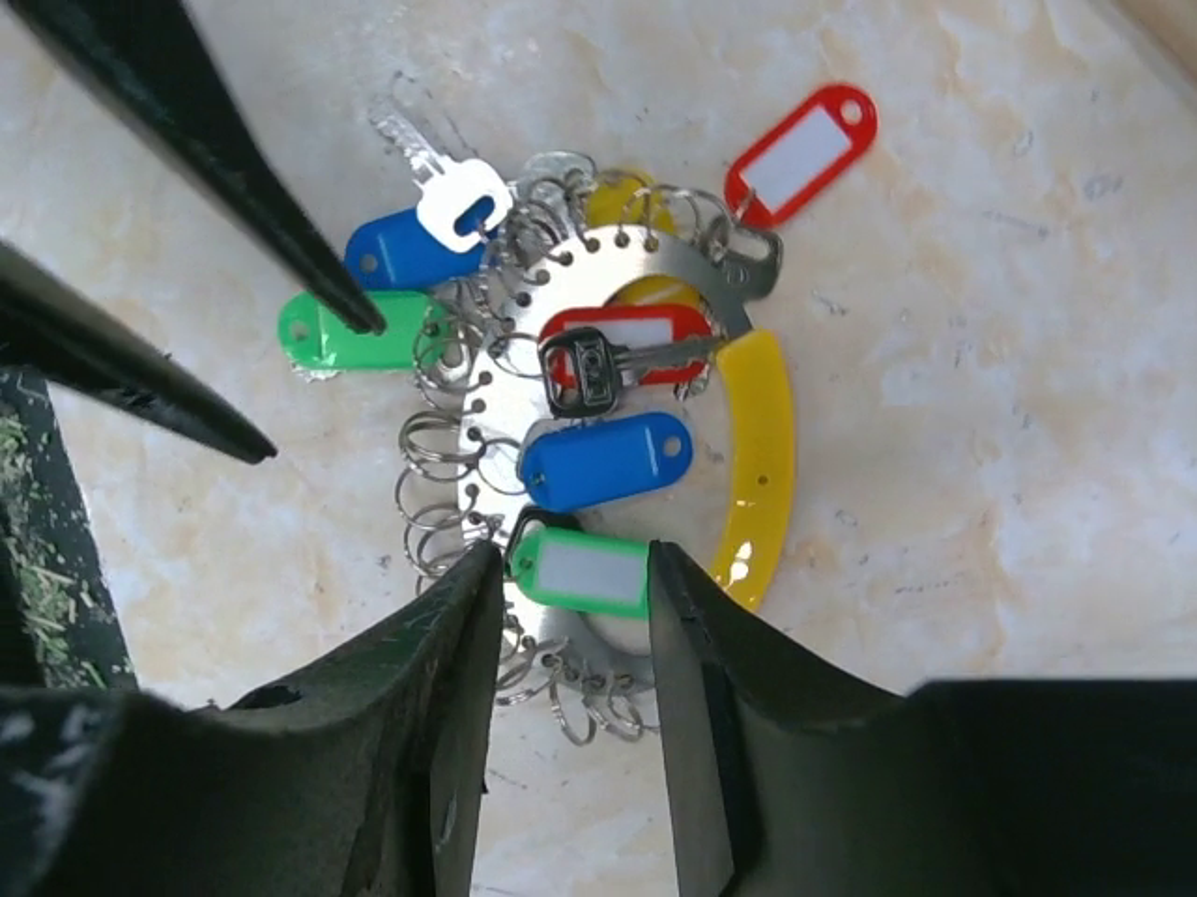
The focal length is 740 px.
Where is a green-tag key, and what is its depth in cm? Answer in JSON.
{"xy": [575, 570], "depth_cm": 20.8}
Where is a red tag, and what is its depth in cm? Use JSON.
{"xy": [829, 131], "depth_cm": 20.3}
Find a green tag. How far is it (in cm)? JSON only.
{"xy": [313, 337], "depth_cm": 20.8}
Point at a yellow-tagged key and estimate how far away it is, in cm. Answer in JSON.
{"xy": [605, 210], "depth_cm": 20.5}
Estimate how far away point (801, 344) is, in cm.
20.8
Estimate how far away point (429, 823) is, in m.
0.07
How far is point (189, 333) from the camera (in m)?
0.21
